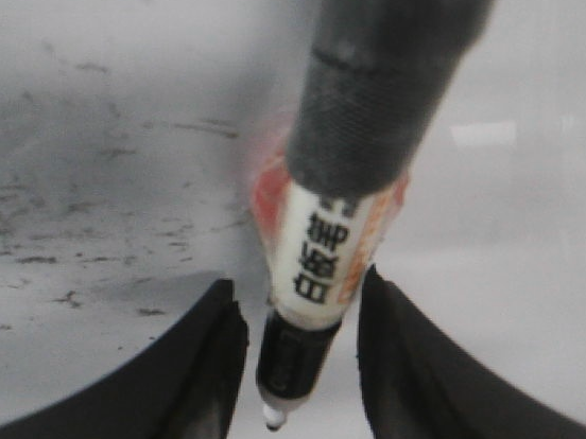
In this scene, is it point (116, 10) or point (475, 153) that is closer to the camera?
point (116, 10)

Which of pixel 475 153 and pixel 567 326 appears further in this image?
pixel 567 326

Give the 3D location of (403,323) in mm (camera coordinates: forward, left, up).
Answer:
(96, -20, -19)

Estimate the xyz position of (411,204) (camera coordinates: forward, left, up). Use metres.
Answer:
(0.113, -0.026, 0.003)

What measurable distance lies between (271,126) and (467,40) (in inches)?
1.66

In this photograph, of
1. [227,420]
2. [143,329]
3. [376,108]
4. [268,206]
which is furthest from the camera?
[143,329]

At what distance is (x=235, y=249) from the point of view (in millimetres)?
122

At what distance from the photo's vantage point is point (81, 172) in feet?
0.34

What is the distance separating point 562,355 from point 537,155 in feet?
0.29

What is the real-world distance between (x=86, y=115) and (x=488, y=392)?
8.0 centimetres

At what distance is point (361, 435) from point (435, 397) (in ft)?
0.43

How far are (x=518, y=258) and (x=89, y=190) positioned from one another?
0.10 meters

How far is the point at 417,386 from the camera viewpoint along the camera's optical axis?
3.25 inches

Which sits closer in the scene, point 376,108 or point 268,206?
point 376,108

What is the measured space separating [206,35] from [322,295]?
47 millimetres

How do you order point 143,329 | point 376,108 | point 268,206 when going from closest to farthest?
point 376,108 → point 268,206 → point 143,329

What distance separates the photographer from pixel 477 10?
0.201ft

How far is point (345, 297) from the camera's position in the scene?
0.304 feet

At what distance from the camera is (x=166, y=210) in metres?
0.11

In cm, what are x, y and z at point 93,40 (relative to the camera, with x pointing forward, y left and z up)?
(8.4, 3.2, 2.9)

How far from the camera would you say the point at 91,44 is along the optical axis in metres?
0.08

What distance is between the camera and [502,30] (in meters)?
0.08

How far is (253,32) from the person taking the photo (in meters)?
0.08
